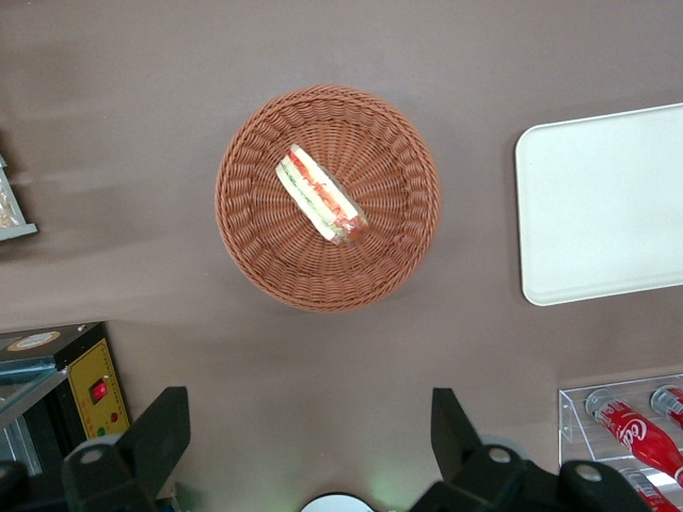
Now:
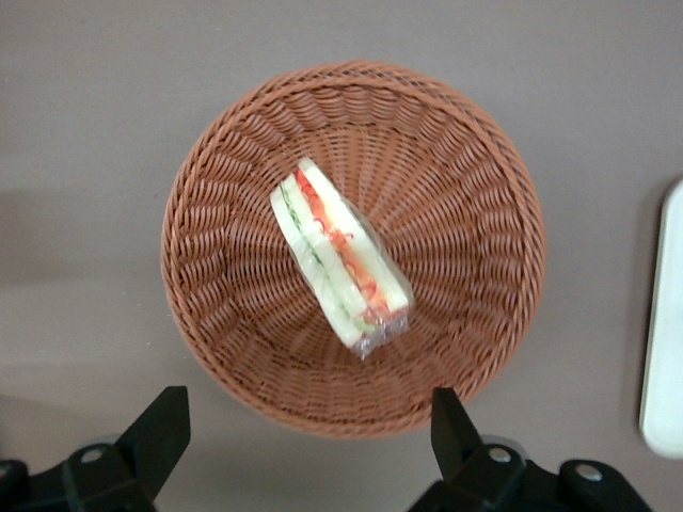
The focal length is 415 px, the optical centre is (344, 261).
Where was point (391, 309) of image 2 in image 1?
[349, 218]
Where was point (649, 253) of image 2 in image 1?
[512, 180]
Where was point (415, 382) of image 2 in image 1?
[376, 274]
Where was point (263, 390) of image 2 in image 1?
[284, 288]
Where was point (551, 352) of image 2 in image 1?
[461, 250]
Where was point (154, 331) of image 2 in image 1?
[210, 265]
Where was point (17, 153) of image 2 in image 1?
[114, 161]
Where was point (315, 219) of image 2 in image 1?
[304, 178]
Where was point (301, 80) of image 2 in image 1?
[287, 99]
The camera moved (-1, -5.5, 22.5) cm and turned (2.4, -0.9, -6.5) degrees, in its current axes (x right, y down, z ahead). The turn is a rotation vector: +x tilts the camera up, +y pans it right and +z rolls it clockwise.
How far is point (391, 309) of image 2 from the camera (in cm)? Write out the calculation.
Match in image 1: (349, 218)
Lens distortion: small
Corrected for the turn = (349, 218) rotated by (-2.4, 0.9, 6.5) degrees = (359, 237)
Shift in y = 237 - 309 = -72 px
Pixels from centre = 237 - 261 = -24 px
Depth = (focal length * move down - pixels from centre * move ahead) / shift = (415 * (-5.5) - (-24) * 22.5) / (-72) = (-2282.5 - (-540)) / (-72) = -1742.5 / (-72) = 24.2 cm
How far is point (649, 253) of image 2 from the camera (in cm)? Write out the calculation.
Match in image 1: (512, 180)
Lens distortion: small
Corrected for the turn = (512, 180) rotated by (-2.4, 0.9, 6.5) degrees = (526, 217)
Shift in x = 526 - 649 = -123 px
Pixels from centre = 526 - 344 = 182 px
Depth = (focal length * move right - pixels from centre * move ahead) / shift = (415 * (-1) - 182 * 22.5) / (-123) = (-415 - 4095) / (-123) = -4510 / (-123) = 36.7 cm
